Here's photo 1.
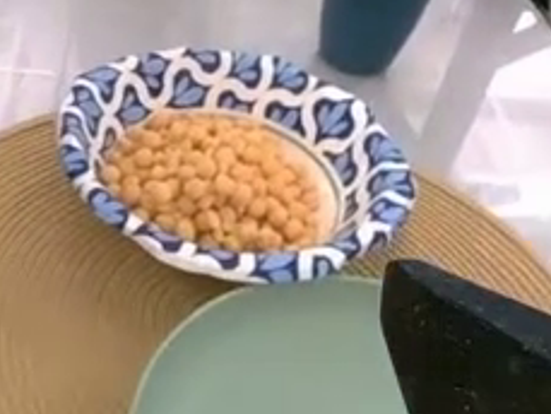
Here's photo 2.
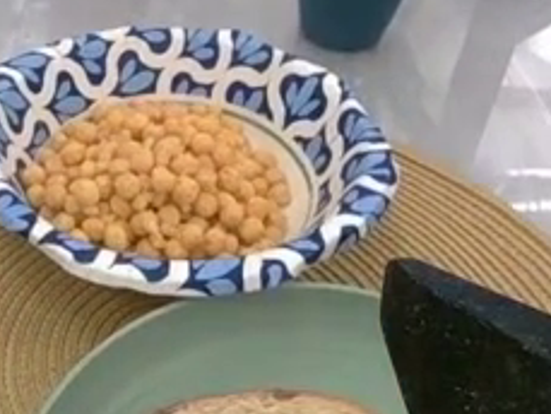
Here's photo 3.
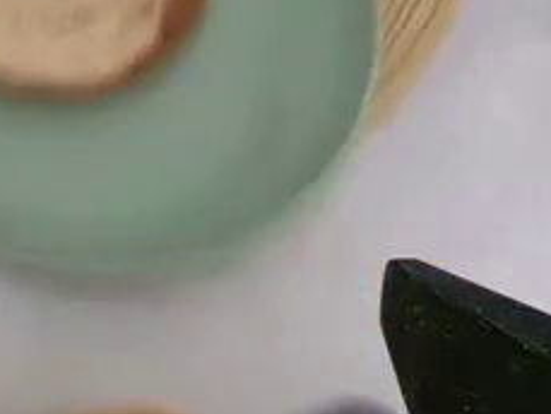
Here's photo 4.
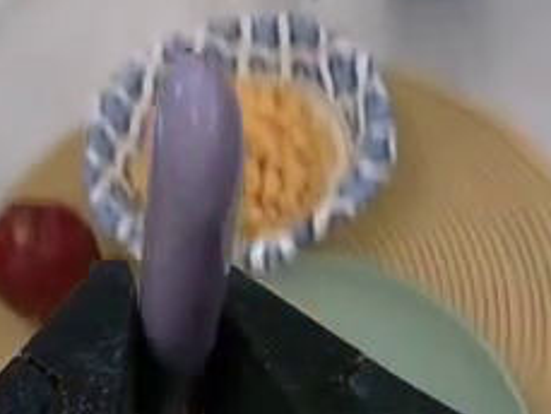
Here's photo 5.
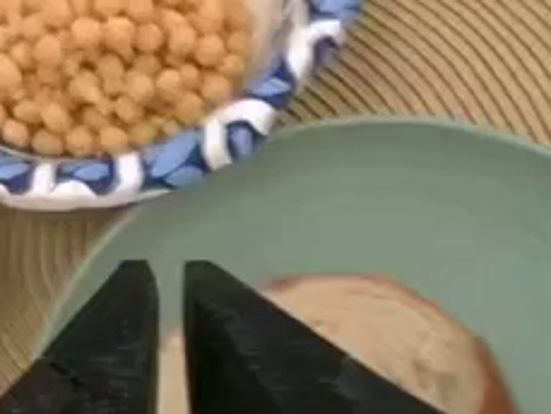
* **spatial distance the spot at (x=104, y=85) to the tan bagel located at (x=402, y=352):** 0.128 m.
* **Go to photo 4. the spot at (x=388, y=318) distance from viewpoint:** 0.408 m.
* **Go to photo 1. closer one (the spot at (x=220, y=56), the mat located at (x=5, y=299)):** The mat located at (x=5, y=299).
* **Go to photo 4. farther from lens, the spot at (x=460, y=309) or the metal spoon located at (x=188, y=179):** The spot at (x=460, y=309).
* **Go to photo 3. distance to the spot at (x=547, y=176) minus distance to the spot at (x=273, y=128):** 0.065 m.
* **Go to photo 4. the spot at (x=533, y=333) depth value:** 0.417 m.
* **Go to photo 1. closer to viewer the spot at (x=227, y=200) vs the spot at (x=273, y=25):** The spot at (x=227, y=200).
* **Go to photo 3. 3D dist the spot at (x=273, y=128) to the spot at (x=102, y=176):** 0.069 m.
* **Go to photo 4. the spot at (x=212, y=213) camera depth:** 0.080 m.
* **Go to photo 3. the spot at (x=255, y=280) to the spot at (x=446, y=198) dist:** 0.094 m.
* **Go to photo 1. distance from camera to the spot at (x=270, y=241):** 0.403 m.
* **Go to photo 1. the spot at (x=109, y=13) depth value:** 0.593 m.
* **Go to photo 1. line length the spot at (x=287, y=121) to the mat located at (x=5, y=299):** 0.208 m.
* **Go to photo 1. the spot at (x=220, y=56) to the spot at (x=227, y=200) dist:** 0.121 m.
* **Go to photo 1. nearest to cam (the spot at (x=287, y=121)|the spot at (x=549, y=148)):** The spot at (x=287, y=121).
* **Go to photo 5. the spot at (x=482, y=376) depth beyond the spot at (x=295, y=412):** 0.155 m.
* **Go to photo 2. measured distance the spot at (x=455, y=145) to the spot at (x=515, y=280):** 0.108 m.
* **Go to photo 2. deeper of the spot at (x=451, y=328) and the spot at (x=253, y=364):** The spot at (x=253, y=364).
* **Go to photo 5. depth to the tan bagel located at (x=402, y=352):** 0.226 m.
